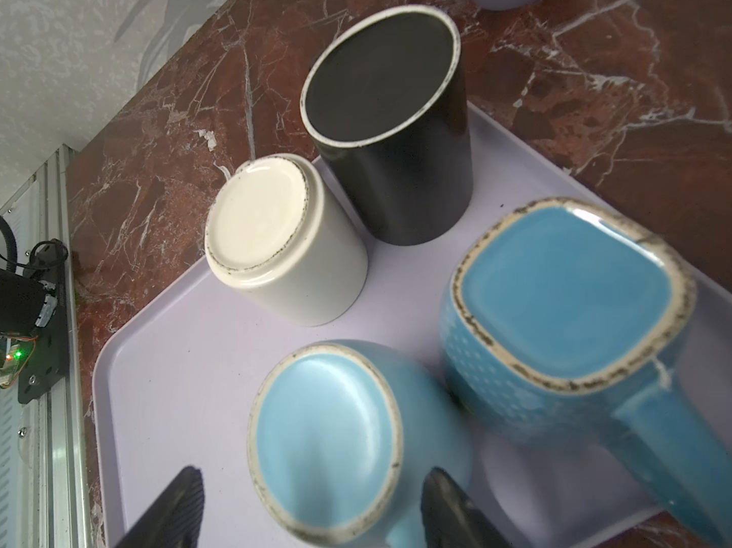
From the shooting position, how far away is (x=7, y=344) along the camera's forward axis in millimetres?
340

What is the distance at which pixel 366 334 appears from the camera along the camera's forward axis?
0.229 meters

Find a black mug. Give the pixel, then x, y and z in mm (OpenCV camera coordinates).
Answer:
(381, 75), at (6, -91, 174)

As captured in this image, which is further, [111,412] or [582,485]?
[111,412]

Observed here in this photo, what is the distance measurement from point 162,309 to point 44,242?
26.2cm

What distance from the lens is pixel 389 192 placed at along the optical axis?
0.191 m

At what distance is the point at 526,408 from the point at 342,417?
56 mm

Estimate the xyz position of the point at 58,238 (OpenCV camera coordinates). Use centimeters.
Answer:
(-42.5, -4.7, 41.1)

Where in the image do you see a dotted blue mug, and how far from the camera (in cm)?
(566, 297), 10.5 cm

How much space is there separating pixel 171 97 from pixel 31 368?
0.359 m

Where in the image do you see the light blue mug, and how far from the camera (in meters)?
(323, 438), 0.109 meters

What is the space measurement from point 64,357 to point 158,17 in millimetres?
485

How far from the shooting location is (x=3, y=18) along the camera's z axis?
392mm

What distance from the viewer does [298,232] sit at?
173mm

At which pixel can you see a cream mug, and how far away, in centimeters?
[259,228], 18.3 centimeters

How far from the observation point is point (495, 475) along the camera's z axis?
182 millimetres

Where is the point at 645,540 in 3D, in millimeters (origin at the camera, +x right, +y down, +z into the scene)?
(116, 105, 163)

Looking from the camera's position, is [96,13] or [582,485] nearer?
[582,485]

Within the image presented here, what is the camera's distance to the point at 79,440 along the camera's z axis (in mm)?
274

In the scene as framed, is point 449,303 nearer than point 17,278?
Yes

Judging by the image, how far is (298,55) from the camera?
0.369 meters

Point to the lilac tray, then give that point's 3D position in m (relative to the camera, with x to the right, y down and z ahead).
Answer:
(171,380), at (-0.164, 0.084, 0.263)
